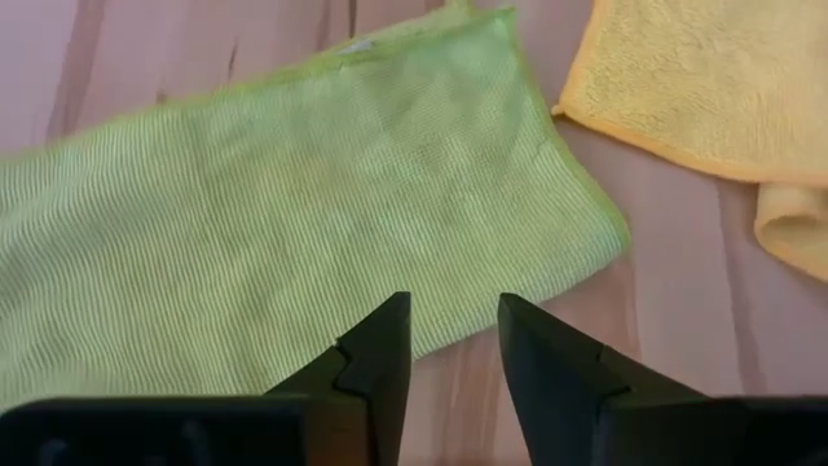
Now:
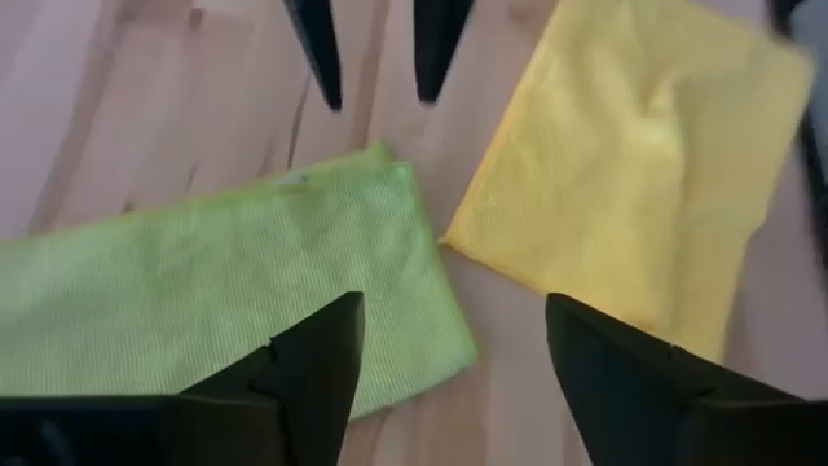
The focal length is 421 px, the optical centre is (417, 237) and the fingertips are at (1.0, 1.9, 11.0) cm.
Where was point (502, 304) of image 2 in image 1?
[641, 182]
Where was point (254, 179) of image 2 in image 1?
[311, 54]
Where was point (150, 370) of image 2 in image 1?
[217, 289]
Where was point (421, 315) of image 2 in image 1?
[542, 200]
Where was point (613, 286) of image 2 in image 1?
[795, 147]
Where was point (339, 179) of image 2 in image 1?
[417, 40]
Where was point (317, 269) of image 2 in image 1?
[406, 155]
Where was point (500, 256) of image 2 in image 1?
[631, 125]
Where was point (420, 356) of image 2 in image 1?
[555, 247]
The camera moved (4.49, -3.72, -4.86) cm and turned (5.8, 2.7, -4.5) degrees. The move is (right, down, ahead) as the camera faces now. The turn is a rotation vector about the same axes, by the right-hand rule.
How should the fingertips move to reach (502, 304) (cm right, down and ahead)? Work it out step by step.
Match in image 1: (641, 182)
Lens distortion: small
With the camera's turn undone = (641, 182) rotated by (-5.8, -2.7, 4.5) degrees = (617, 242)
Shift in x = 617 - 502 = 115 px
Pixels from centre = 617 - 417 = 200 px
Depth = (focal length × move right - pixels from centre × move ahead) / shift = (421 × 4.49 - 200 × (-4.86)) / 115 = (1890.29 - (-972)) / 115 = 2862.29 / 115 = 24.9 cm
Right of the camera = (x - centre x) × depth / focal length = (502 - 417) × 24.9 / 421 = 5.0 cm
Down from the camera = (y - centre y) × depth / focal length = (304 - 237) × 24.9 / 421 = 4.0 cm
From the fingertips = (right, down, depth) - fingertips = (5.0, 4.0, 24.9) - (1.0, 1.9, 11.0) = (4.0, 2.1, 13.9) cm
Between the fingers? no
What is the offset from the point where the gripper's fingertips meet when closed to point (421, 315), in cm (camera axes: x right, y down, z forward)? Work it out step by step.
Match in image 1: (542, 200)
Lens distortion: small
With the camera's turn undone = (542, 200) rotated by (-5.8, -2.7, 4.5) degrees = (521, 252)
Shift in x = 521 - 421 = 100 px
Pixels from centre = 521 - 417 = 104 px
Depth = (focal length × move right - pixels from centre × move ahead) / shift = (421 × 4.49 - 104 × (-4.86)) / 100 = (1890.29 - (-505.44)) / 100 = 2395.73 / 100 = 24.0 cm
Right of the camera = (x - centre x) × depth / focal length = (421 - 417) × 24.0 / 421 = 0.2 cm
Down from the camera = (y - centre y) × depth / focal length = (315 - 237) × 24.0 / 421 = 4.4 cm
From the fingertips = (right, down, depth) - fingertips = (0.2, 4.4, 24.0) - (1.0, 1.9, 11.0) = (-0.8, 2.5, 13.0) cm
Between the fingers? no
